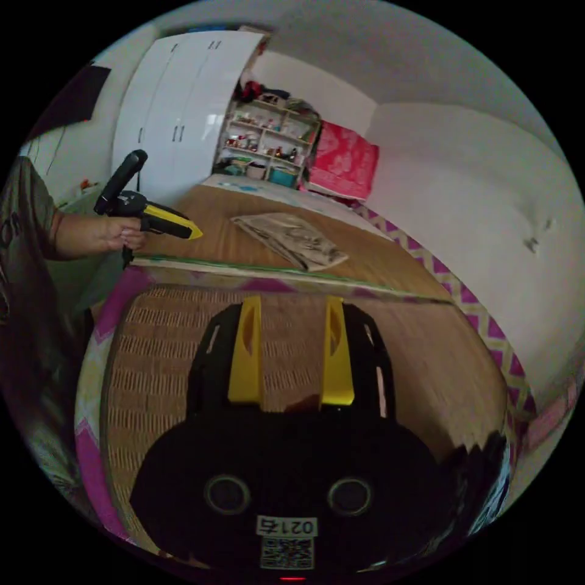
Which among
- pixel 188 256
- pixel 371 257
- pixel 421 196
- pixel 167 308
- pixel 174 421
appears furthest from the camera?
pixel 421 196

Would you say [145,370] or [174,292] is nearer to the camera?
[145,370]

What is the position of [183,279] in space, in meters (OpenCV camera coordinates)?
(-0.284, -0.049, 0.391)

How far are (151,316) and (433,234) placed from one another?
2047 millimetres

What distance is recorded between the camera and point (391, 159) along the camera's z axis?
1.613m

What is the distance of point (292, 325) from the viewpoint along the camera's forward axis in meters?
0.374

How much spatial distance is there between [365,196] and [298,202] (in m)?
1.262

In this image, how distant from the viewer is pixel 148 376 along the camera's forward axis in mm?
203

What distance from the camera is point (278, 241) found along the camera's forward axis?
64.9 centimetres

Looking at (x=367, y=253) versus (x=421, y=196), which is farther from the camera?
(x=421, y=196)

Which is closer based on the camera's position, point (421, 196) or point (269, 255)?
point (269, 255)

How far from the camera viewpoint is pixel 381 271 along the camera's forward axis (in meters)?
0.840

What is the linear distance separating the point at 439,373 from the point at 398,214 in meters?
1.884

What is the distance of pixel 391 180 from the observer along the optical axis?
1680 mm

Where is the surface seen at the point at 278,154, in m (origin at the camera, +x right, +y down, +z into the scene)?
(-0.220, -1.993, 1.914)

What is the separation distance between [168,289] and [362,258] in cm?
86.8

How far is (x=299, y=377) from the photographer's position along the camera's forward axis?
29.5 centimetres

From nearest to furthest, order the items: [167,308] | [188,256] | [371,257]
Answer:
1. [167,308]
2. [188,256]
3. [371,257]

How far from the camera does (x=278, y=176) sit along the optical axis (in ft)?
6.850

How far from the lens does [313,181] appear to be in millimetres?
1942

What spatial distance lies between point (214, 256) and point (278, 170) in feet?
7.523

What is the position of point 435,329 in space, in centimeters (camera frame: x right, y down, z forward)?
(63.7, 14.2, 62.4)

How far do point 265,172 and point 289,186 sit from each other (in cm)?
40.2
